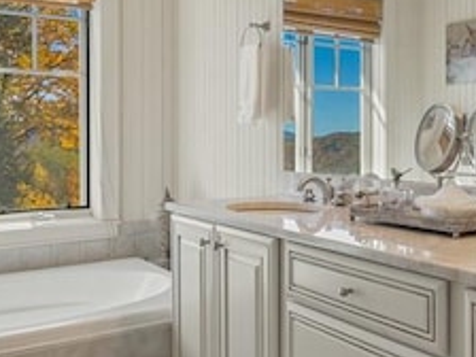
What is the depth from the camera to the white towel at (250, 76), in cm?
278.3
